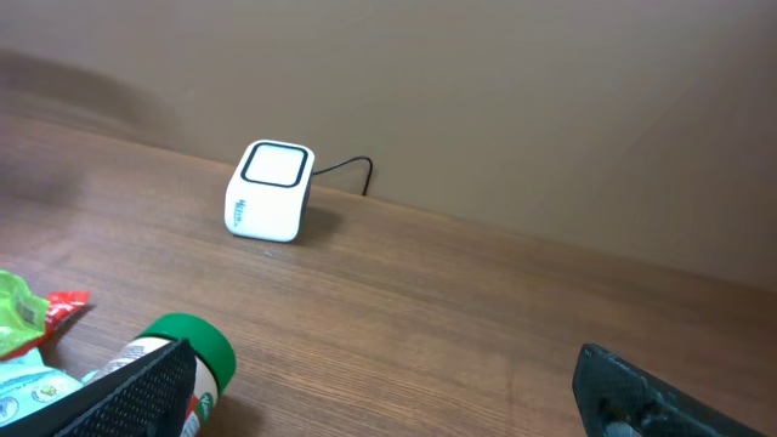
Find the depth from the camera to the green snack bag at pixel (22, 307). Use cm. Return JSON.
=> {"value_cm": 28.7}
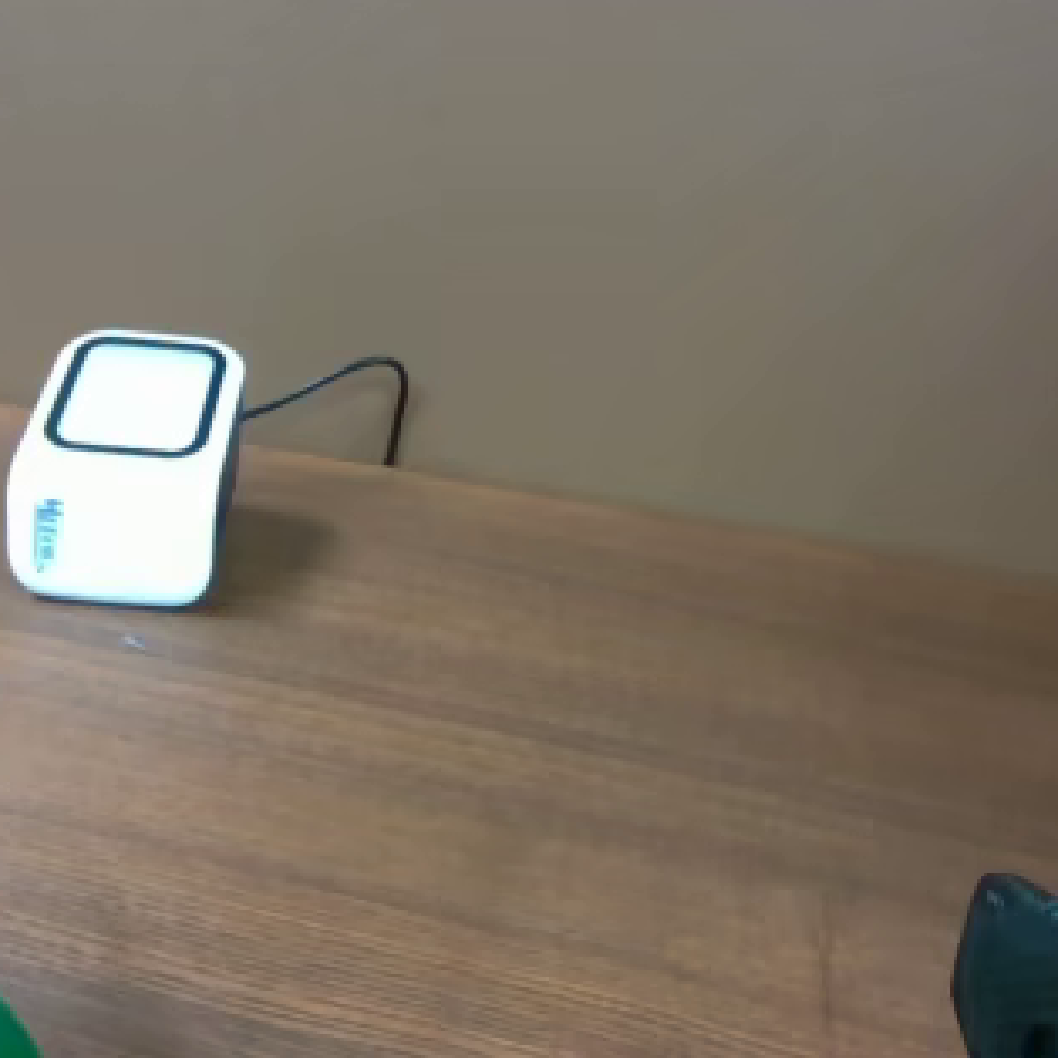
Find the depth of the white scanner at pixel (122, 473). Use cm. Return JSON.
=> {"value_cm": 46.5}
